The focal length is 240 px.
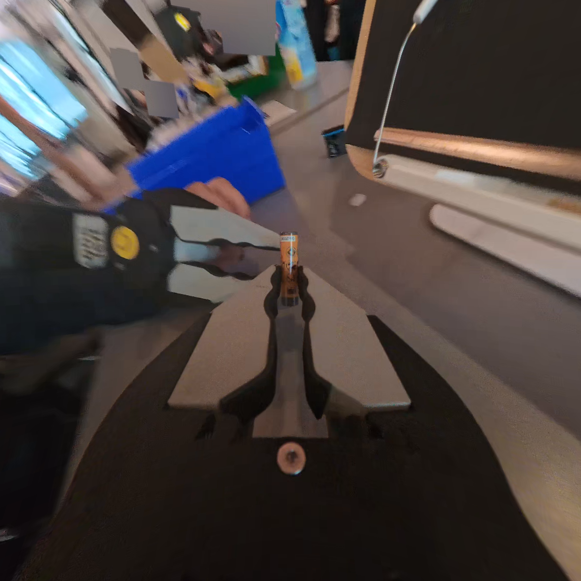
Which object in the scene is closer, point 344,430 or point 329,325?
point 344,430

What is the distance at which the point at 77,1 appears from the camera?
44.02 inches

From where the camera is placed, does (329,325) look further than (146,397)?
Yes

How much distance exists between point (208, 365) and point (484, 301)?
19.4cm

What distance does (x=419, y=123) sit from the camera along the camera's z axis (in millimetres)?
149

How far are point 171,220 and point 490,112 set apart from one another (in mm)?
205

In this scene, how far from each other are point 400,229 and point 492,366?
0.484ft

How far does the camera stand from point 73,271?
0.287 meters

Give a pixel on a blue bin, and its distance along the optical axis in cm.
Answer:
(214, 157), 33.8 cm

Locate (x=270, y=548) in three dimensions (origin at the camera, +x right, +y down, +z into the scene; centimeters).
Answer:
(-0.3, 4.1, 3.9)

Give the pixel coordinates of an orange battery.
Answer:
[289, 251]

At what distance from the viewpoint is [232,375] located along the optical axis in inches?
2.80

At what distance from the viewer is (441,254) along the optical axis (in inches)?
8.39

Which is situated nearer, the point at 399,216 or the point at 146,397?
the point at 146,397

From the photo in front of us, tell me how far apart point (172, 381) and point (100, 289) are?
30.8cm

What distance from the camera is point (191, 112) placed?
126.4 centimetres

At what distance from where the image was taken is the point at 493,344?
0.158 meters

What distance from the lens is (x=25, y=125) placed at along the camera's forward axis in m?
3.528

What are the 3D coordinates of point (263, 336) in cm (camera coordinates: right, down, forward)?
(-0.9, 1.6, 8.4)
